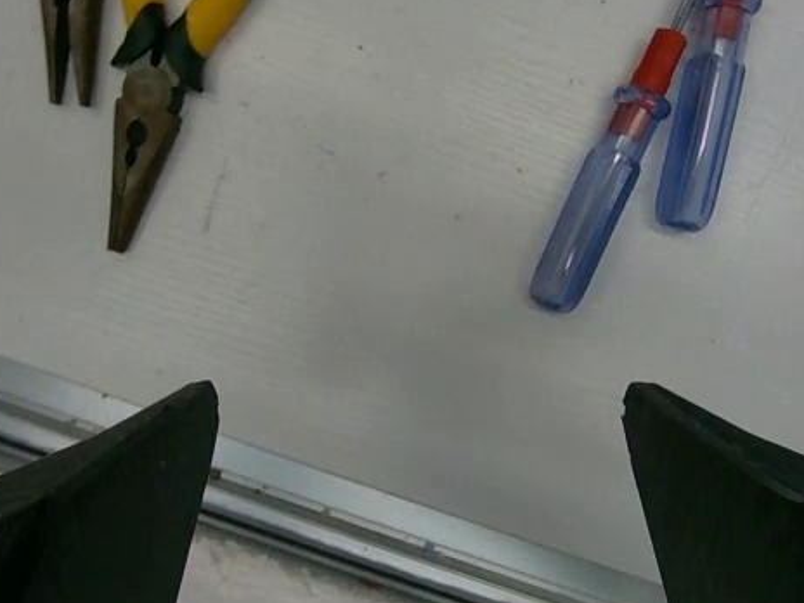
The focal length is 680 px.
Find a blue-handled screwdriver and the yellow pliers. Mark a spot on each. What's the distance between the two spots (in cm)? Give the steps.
Blue-handled screwdriver: pixel (713, 82), depth ~ 22.6 cm
Yellow pliers: pixel (172, 51), depth ~ 23.6 cm
Gap across the image ~ 18.5 cm
Depth gap = 23.6 - 22.6 = 1.0 cm
Distance = sqrt(gap across the image**2 + depth gap**2) = sqrt(18.5**2 + 1.0**2) = 18.5 cm
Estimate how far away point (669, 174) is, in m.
0.234
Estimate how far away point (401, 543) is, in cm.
26.4
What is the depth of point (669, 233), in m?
0.246
